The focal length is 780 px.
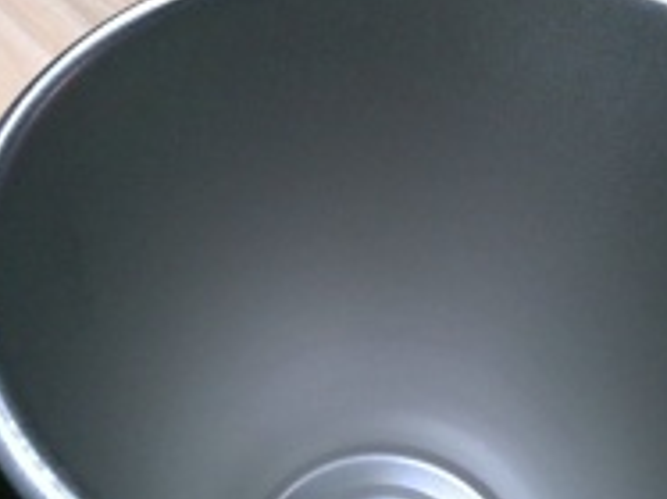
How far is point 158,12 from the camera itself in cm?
8.5

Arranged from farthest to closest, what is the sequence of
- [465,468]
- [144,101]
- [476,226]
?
[465,468] → [476,226] → [144,101]

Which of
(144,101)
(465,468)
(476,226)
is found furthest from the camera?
(465,468)

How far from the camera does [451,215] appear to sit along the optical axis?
0.356 ft

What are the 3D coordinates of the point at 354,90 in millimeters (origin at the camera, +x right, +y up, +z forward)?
(3, 20, 98)

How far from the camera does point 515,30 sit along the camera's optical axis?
0.303ft

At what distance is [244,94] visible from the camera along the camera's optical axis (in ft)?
0.31

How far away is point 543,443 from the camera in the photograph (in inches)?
4.61

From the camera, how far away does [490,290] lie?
11.4 centimetres

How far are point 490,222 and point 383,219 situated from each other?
15 millimetres

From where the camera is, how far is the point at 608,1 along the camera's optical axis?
87 millimetres

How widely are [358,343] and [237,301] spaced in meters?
0.03

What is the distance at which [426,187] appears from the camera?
0.11 metres

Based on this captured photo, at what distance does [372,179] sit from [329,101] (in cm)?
1.3

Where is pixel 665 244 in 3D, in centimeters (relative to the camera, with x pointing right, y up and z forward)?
(3.9, 0.1, 9.2)

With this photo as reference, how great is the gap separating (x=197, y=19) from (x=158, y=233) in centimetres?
2.6

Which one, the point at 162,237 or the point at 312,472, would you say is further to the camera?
the point at 312,472

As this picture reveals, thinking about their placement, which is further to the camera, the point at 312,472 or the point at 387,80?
the point at 312,472

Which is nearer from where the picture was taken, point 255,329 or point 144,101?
point 144,101

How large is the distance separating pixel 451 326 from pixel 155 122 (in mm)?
57

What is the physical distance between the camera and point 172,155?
0.304 ft

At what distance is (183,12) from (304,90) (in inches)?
0.72

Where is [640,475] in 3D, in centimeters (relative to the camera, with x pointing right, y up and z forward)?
(3.8, -2.8, 9.7)
